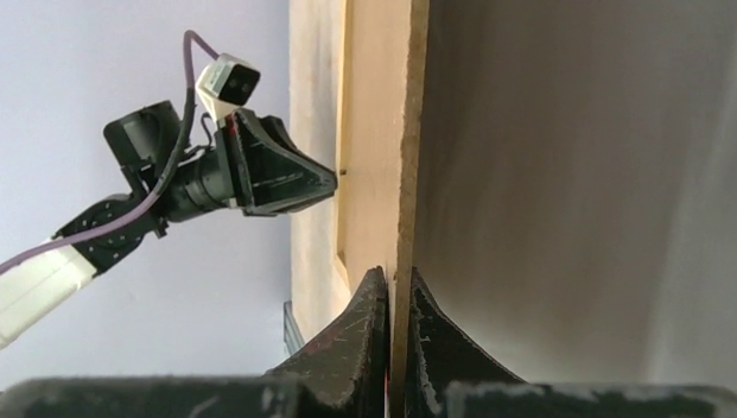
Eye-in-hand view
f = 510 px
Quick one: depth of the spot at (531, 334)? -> 0.213 m
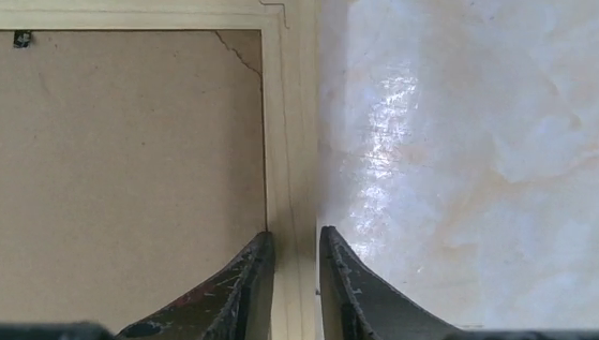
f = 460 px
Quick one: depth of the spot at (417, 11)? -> 0.131 m
